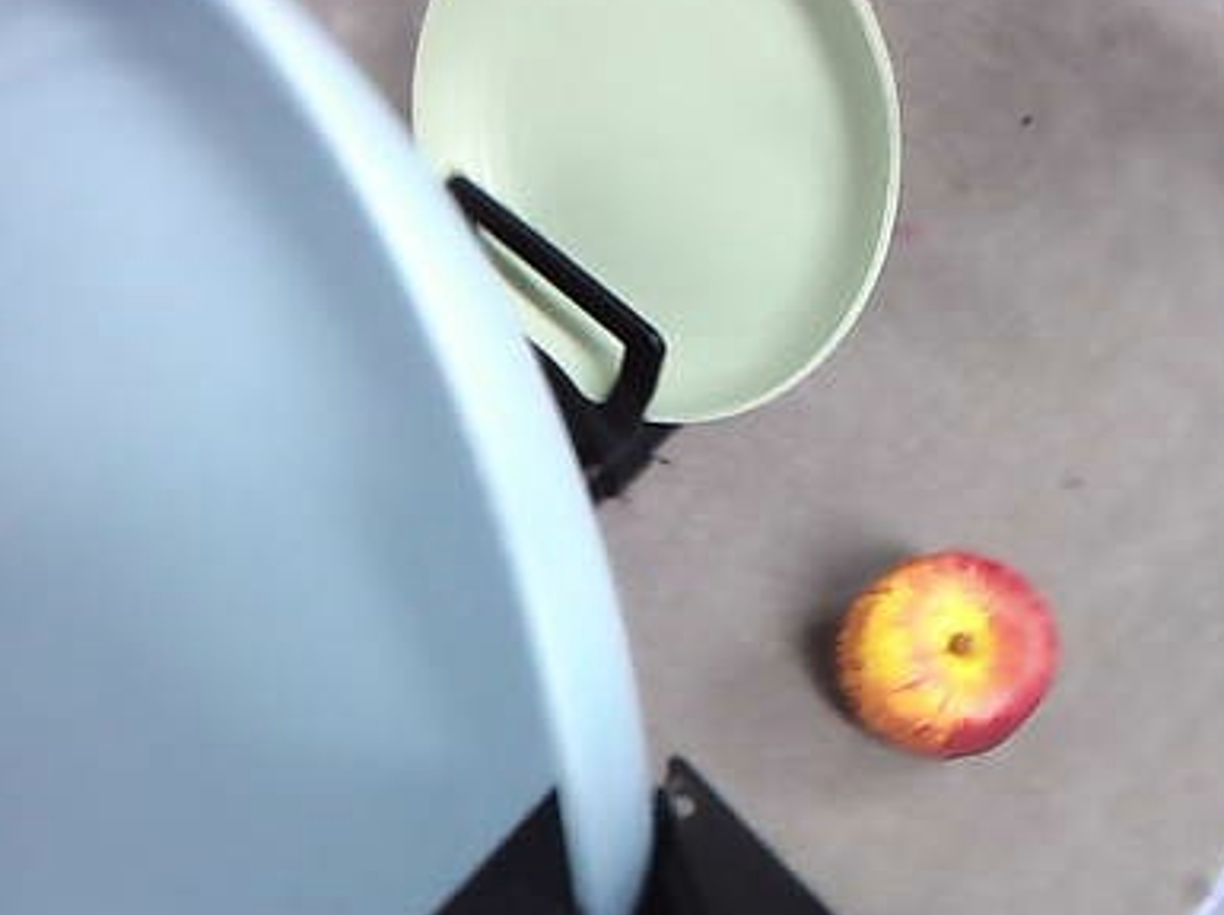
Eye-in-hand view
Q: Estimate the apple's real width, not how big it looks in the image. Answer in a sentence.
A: Side to side, the width of the apple is about 7cm.
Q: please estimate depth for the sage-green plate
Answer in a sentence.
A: Measured from the camera, the sage-green plate is 51cm away.
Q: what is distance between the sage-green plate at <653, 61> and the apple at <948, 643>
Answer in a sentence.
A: Going straight from the sage-green plate at <653, 61> to the apple at <948, 643> covers 23cm.
